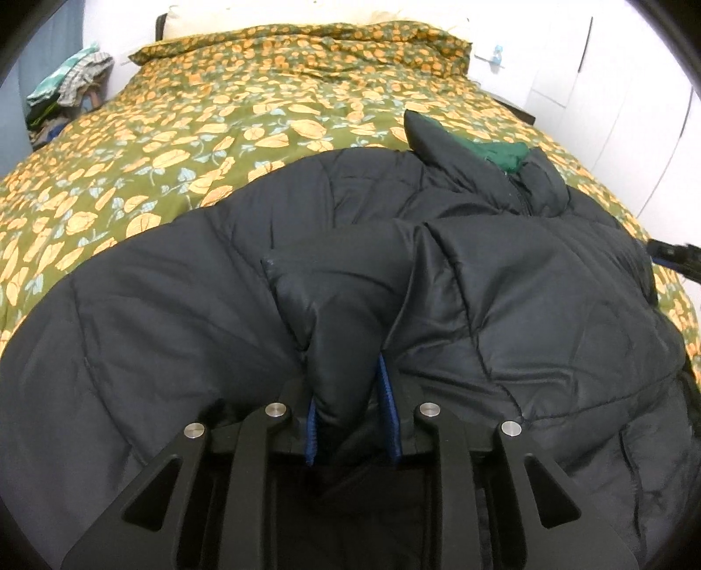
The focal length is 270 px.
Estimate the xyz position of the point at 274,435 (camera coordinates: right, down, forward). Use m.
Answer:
(-0.021, 0.042, 0.069)

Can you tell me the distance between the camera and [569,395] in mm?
91

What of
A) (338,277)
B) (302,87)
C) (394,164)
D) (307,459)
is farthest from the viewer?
(302,87)

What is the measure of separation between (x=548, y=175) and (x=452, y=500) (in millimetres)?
312

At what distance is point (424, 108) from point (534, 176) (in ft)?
1.10

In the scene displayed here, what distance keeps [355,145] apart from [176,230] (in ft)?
0.70

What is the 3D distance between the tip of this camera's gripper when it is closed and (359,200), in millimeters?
96

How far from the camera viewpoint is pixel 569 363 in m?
0.10

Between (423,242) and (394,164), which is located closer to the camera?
(423,242)

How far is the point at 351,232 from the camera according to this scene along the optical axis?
0.12 metres

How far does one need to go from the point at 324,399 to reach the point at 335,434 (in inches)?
0.59

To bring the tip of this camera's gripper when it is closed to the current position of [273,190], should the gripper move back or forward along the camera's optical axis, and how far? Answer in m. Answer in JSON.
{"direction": "forward", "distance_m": 0.026}

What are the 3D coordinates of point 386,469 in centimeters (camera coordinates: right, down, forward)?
(1.4, 6.5, 8.4)

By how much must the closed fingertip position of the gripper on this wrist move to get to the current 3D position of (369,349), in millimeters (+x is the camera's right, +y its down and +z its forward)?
(9, -12, -28)

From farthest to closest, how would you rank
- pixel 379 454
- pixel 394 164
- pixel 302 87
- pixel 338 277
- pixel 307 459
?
1. pixel 302 87
2. pixel 394 164
3. pixel 338 277
4. pixel 379 454
5. pixel 307 459

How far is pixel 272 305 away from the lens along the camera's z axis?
0.12m

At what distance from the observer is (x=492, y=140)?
1.175 ft

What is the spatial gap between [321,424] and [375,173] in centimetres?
16.0

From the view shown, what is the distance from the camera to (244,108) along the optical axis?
329 mm

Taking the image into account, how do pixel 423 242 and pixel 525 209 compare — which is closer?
pixel 423 242

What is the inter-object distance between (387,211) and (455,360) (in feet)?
0.32

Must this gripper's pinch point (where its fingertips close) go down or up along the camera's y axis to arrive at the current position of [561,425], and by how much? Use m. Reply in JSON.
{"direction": "down", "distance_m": 0.027}

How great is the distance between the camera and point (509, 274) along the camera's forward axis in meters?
0.12

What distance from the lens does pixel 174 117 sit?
34.4cm

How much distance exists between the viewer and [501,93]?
1226 mm

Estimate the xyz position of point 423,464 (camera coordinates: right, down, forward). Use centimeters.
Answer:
(2.1, 5.0, 6.4)
